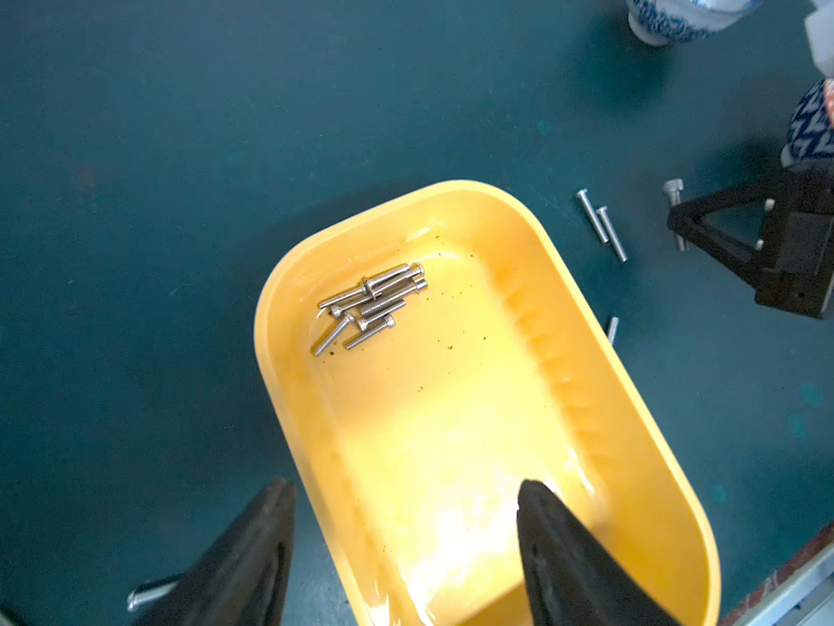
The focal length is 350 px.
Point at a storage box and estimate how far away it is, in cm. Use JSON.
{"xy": [561, 358], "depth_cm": 20.9}
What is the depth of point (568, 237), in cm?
26.4
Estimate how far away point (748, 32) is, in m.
0.34
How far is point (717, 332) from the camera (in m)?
0.26
